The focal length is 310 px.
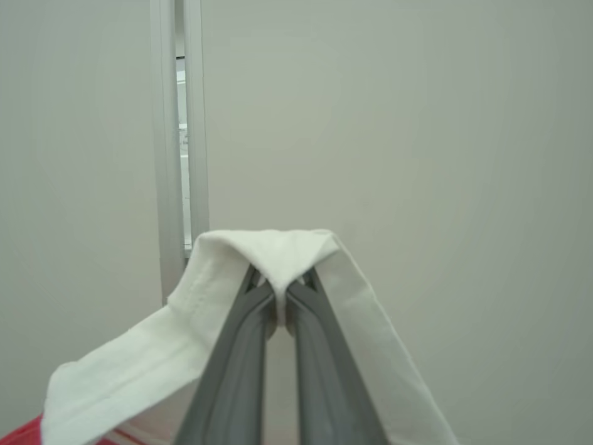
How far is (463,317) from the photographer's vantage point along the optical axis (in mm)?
502

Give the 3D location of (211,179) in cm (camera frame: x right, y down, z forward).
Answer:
(-14.4, -7.2, 51.6)

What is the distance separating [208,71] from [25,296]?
0.513 meters

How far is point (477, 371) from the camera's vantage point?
49.6cm

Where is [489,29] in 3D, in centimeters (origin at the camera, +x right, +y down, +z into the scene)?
(31.7, -31.6, 52.1)

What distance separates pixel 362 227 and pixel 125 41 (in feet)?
1.732

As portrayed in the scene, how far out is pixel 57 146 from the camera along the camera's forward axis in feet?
1.697

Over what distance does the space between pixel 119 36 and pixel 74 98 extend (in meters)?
0.137

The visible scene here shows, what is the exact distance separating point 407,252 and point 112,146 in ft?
1.750

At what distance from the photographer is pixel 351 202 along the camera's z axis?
0.514 m

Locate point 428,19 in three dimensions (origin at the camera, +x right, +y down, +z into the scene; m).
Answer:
(0.218, -0.336, 0.521)

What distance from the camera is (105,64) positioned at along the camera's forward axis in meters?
0.519

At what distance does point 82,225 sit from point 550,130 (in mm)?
797

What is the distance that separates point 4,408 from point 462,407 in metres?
0.772

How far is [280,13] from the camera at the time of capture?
0.521 m

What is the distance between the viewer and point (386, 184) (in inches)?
20.26

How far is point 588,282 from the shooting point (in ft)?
1.668

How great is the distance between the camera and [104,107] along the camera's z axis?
519 millimetres
